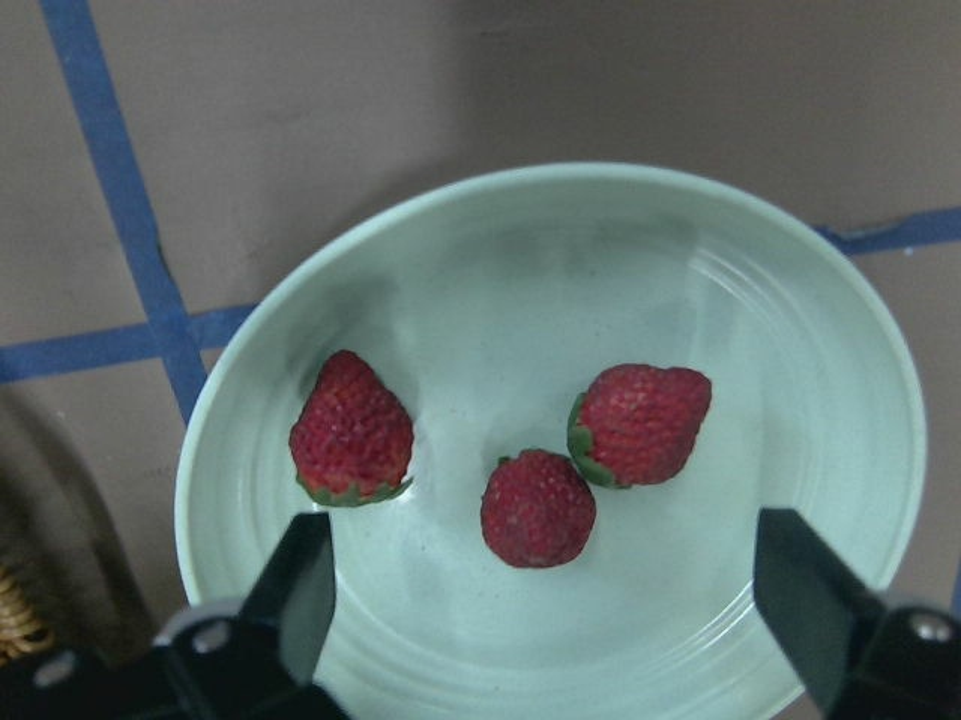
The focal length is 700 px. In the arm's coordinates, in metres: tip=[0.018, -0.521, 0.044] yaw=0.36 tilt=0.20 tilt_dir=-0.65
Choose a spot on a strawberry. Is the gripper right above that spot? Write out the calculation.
Strawberry: pixel (352, 434)
Spot straight below the gripper: (522, 449)
Gap right in the picture ≈ -0.043 m
Gap up in the picture ≈ 0.016 m
Picture right, in the arm's axes = (cos(yaw), sin(yaw)) = (cos(0.36), sin(0.36)) = (0.936, 0.352)
Picture up, in the arm's axes = (-sin(yaw), cos(yaw)) = (-0.352, 0.936)
Move = gap right × picture right + gap up × picture up = -0.043 × (0.936, 0.352) + 0.016 × (-0.352, 0.936) = (-0.046, 0.000) m
Target = tip + move = (0.018, -0.521) + (-0.046, 0.000) = (-0.028, -0.521) m
Distance to move = √((-0.046)² + 0.000²) = 0.046 m
Lined up (within 0.02 m)? 0.046 ≥ 0.02, so no
